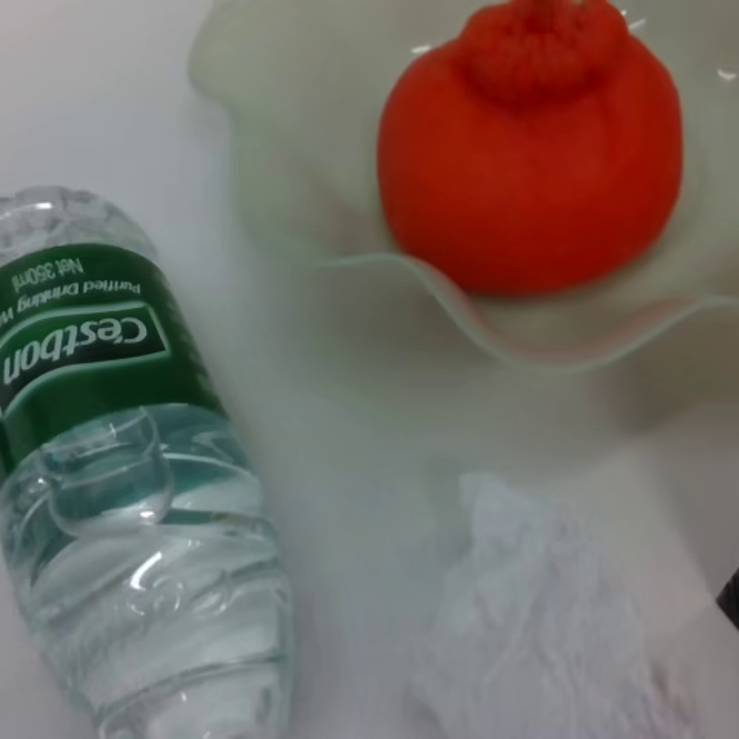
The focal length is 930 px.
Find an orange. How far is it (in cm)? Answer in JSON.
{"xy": [530, 145], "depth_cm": 24.8}
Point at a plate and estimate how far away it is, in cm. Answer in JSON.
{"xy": [327, 202], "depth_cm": 28.9}
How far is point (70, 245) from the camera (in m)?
0.24
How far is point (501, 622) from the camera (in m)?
0.23
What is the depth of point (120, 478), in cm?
20.1
